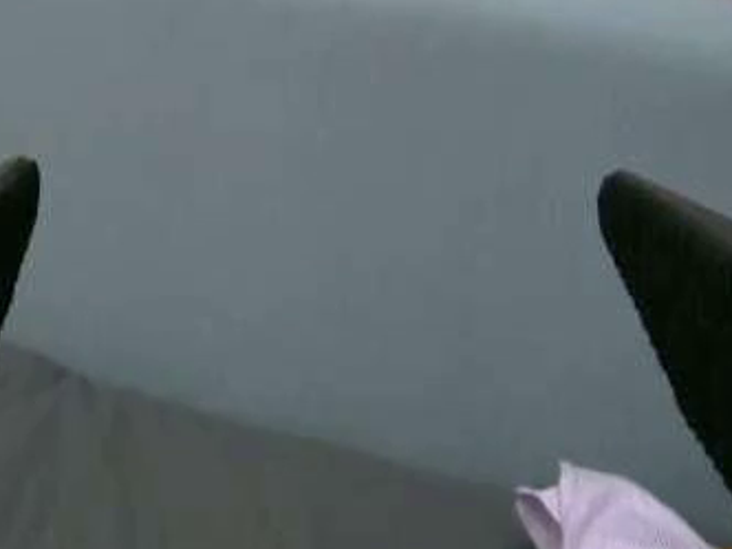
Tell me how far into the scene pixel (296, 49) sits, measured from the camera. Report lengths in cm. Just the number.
65.8
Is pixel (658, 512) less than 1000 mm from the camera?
Yes.
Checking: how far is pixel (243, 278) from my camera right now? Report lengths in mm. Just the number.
723
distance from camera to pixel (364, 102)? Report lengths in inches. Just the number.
26.4
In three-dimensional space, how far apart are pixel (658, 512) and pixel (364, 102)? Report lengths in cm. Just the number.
34.2
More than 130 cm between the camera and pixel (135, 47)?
No.
